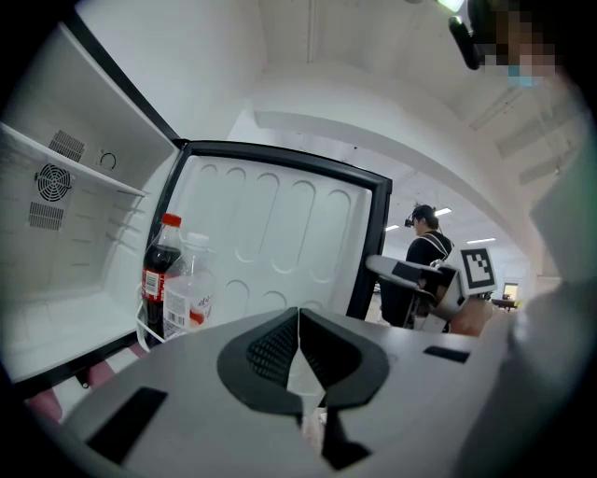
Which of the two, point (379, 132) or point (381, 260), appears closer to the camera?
point (381, 260)

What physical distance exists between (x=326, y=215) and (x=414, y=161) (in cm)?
156.9

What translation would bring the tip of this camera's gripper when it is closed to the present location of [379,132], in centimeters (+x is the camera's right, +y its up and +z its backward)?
(68.6, 95.1, -82.5)

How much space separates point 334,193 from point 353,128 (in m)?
1.215

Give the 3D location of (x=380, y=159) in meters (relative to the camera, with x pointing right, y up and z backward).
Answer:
(1.746, 1.659, -2.512)

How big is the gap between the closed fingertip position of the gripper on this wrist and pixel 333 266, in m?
0.101

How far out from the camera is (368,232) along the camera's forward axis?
0.639 ft

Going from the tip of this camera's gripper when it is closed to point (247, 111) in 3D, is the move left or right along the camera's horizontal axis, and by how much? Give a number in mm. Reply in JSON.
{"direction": "left", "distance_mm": 422}

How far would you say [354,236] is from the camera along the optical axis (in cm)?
20.0

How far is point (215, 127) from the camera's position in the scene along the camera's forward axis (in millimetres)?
799

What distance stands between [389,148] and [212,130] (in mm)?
1506

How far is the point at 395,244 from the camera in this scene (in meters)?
5.084

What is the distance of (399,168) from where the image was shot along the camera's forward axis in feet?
8.452

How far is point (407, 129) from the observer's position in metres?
0.936

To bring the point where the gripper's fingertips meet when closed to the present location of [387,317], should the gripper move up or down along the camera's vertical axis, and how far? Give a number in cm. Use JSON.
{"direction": "down", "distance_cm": 7.7}

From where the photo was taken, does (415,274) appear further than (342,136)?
No

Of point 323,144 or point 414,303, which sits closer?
point 414,303

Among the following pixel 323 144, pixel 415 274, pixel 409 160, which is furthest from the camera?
pixel 323 144

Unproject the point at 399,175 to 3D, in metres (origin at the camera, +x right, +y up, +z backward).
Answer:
(2.434, 1.488, -2.770)

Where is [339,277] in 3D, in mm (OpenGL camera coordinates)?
(60, -59, -197)

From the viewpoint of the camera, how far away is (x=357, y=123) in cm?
94.1

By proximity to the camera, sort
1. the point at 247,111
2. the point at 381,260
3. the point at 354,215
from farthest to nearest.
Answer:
the point at 247,111
the point at 354,215
the point at 381,260

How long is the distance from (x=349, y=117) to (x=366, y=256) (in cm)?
134.0

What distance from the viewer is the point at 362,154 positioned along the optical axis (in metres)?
2.543

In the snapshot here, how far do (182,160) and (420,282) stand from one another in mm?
452

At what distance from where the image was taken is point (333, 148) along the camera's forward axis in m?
2.518

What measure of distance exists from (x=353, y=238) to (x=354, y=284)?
68mm
